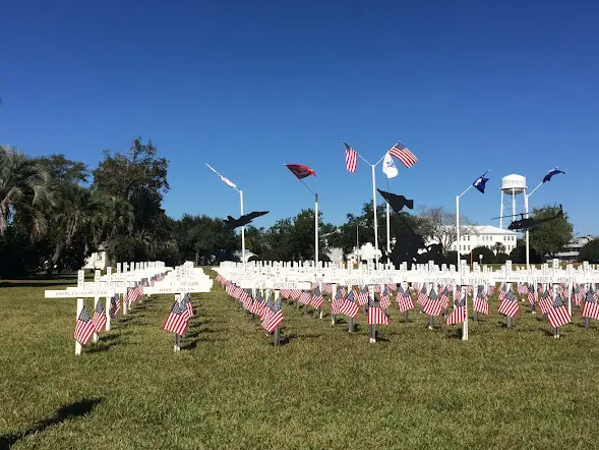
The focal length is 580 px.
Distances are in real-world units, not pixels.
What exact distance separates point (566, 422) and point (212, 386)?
4.26 meters

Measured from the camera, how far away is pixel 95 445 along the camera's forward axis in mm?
5374

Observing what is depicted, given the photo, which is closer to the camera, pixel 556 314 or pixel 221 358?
pixel 221 358

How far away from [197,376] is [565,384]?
5.04m

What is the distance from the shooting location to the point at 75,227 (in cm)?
4040

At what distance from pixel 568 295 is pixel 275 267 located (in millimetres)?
8783

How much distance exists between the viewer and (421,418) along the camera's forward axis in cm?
615

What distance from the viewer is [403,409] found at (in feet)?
21.2

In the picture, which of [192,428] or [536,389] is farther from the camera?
[536,389]

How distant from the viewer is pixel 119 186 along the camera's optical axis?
57878 millimetres

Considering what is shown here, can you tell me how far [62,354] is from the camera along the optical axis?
1017 cm

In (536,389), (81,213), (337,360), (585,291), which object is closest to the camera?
(536,389)

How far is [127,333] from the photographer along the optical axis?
1305 centimetres

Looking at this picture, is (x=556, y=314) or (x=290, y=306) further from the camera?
(x=290, y=306)

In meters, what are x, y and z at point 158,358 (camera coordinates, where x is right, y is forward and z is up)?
(-2.38, 9.72, -2.25)

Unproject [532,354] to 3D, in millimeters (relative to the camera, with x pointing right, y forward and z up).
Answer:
(3992, 10014, -2225)

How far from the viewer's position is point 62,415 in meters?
6.27

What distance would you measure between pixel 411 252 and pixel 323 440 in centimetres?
2842

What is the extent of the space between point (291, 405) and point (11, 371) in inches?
184

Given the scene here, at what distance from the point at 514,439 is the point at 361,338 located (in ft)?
21.2

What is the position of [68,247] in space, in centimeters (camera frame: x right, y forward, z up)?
(-1778, 4434, -177)

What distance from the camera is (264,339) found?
11.9 metres

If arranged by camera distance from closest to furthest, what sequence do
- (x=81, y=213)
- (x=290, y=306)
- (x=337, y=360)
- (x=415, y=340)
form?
(x=337, y=360)
(x=415, y=340)
(x=290, y=306)
(x=81, y=213)
